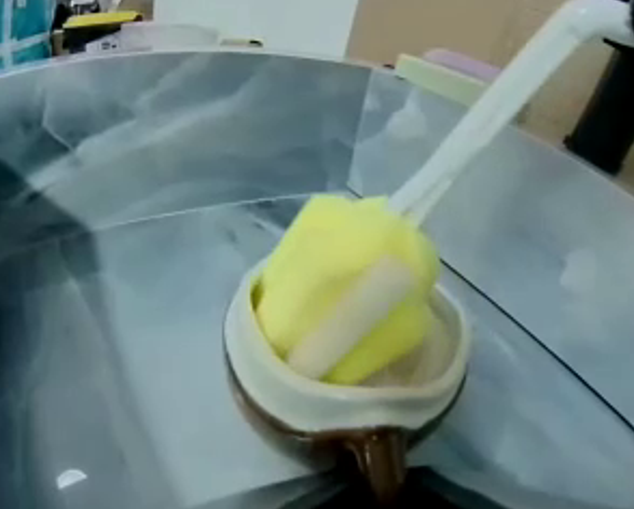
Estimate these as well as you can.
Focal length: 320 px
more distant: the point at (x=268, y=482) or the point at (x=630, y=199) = The point at (x=630, y=199)
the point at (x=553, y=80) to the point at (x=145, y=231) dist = 40.6cm
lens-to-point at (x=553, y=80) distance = 27.2cm
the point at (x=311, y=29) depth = 62.0cm
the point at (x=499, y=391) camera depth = 17.1cm
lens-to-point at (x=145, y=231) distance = 24.8cm
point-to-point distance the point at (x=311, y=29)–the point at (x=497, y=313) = 65.7cm
